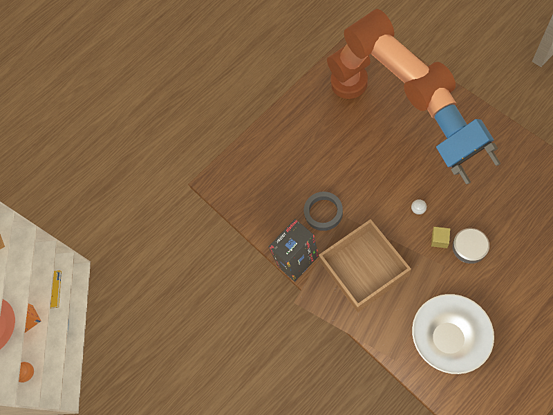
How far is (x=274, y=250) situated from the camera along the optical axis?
4.414ft

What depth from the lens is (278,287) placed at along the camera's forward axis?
2114 millimetres

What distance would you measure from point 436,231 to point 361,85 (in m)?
0.48

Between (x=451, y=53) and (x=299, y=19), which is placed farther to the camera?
(x=299, y=19)

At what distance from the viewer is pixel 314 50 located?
8.152 feet

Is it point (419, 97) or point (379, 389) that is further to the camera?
point (379, 389)

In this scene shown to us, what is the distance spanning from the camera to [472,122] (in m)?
1.30

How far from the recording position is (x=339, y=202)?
1528 millimetres

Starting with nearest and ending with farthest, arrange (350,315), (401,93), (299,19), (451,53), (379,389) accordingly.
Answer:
1. (350,315)
2. (401,93)
3. (379,389)
4. (451,53)
5. (299,19)

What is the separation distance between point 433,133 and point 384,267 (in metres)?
0.41

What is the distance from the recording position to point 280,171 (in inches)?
63.48

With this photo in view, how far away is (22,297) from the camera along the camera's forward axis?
1793mm

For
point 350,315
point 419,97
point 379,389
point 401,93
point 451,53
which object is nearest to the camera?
point 419,97

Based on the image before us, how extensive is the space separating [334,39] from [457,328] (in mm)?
1515

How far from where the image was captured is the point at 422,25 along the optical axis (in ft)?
8.06

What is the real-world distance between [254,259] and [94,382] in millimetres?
726

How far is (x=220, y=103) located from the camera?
2.45 meters

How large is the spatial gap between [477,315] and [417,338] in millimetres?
149

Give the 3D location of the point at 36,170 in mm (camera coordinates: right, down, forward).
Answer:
(-1021, -157, 2452)

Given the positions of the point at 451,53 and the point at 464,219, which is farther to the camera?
the point at 451,53

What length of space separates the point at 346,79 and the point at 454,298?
647 mm

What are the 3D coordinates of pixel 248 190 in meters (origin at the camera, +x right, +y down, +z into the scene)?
(-0.078, -0.047, 1.605)

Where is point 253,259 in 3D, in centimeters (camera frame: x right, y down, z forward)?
(-8.7, 19.4, 216.8)
